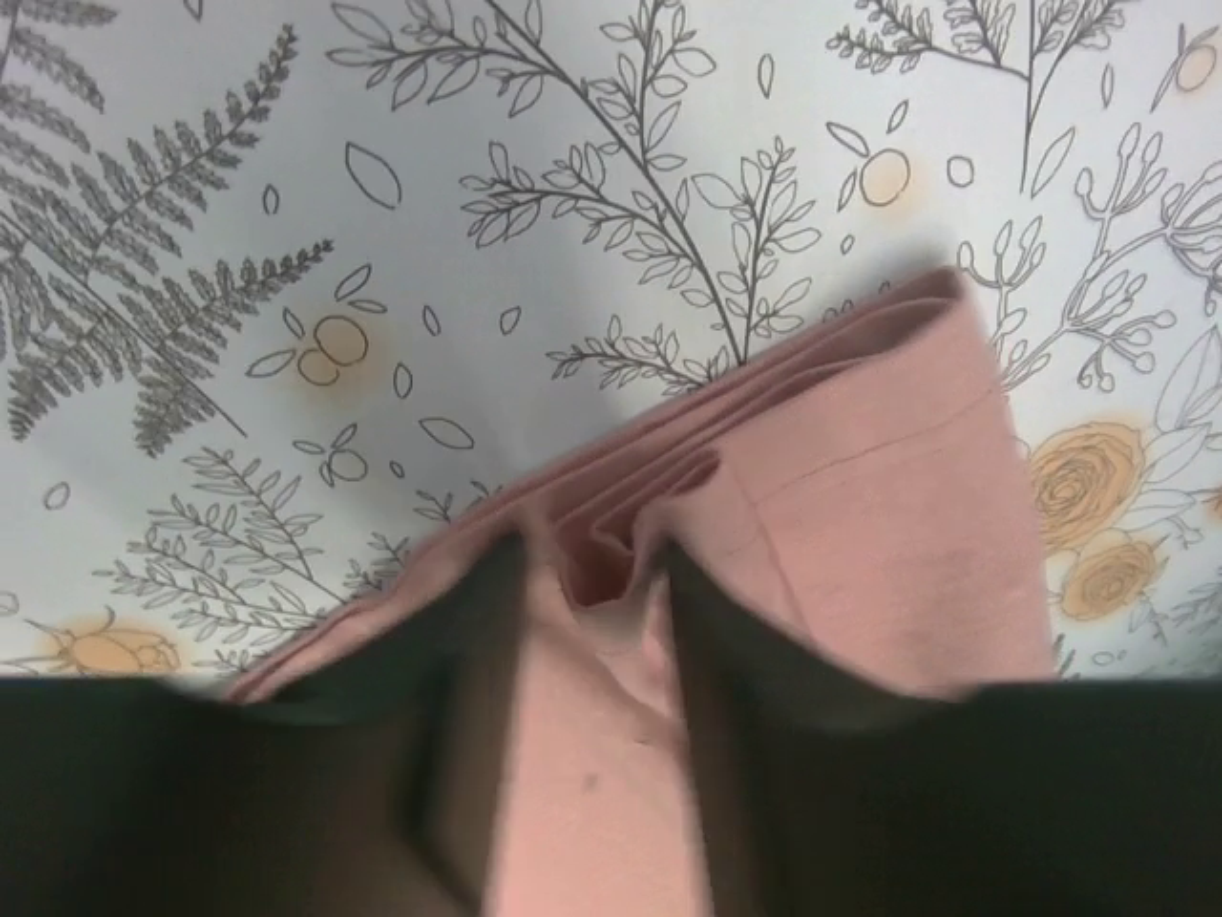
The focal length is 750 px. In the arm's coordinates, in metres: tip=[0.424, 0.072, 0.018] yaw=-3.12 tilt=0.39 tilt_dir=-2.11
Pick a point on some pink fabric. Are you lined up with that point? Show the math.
Pink fabric: pixel (842, 478)
Where the gripper would land: (589, 555)
Error right in the picture ≈ 0.051 m
Error up in the picture ≈ 0.013 m
Picture right, in the arm's axes = (cos(yaw), sin(yaw)) = (cos(-3.12), sin(-3.12)) = (-1.000, -0.022)
Picture up, in the arm's axes = (-sin(yaw), cos(yaw)) = (0.022, -1.000)
Move = error right · picture right + error up · picture up = 0.051 · (-1.000, -0.022) + 0.013 · (0.022, -1.000) = (-0.051, -0.014) m
Target = tip + move = (0.424, 0.072) + (-0.051, -0.014) = (0.373, 0.058) m
Distance to move = √((-0.051)² + (-0.014)²) = 0.053 m
Lined up (within 0.02 m)? 0.053 ≥ 0.02, so no
